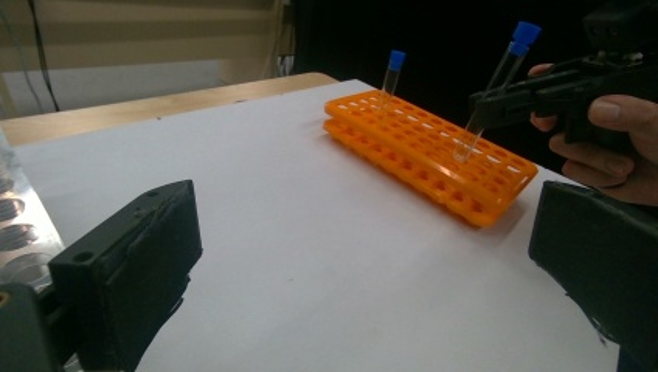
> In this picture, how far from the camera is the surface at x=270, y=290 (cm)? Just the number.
25.0
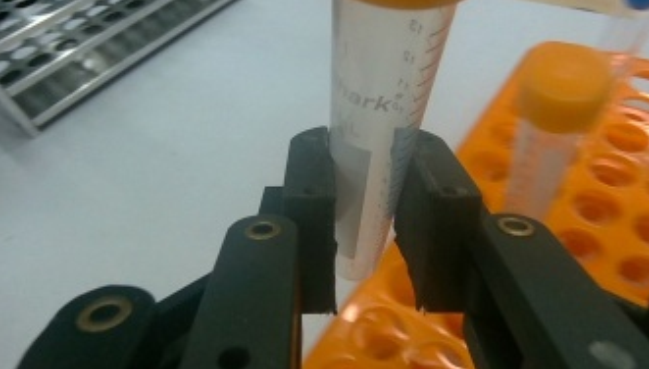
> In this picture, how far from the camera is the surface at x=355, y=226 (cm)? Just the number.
9.6
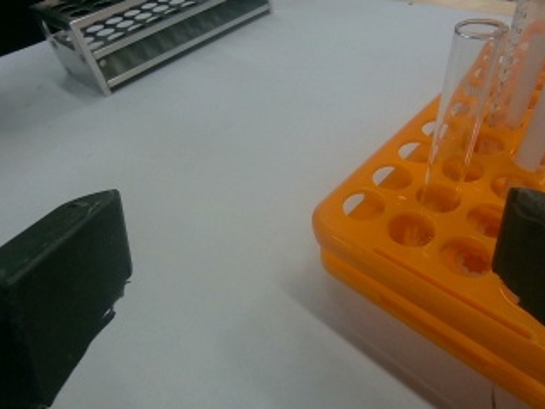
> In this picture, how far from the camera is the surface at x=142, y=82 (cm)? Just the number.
38.9
